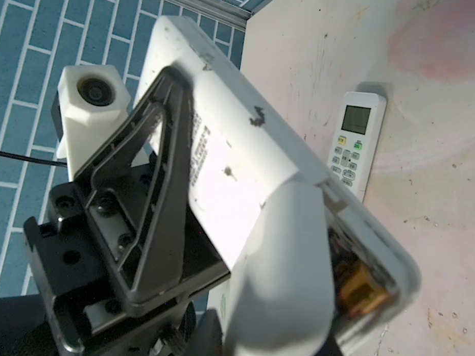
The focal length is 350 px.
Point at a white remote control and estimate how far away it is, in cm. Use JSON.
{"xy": [361, 111], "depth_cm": 37.1}
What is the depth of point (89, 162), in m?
0.16
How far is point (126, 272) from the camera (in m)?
0.14
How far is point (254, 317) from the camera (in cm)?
7.3
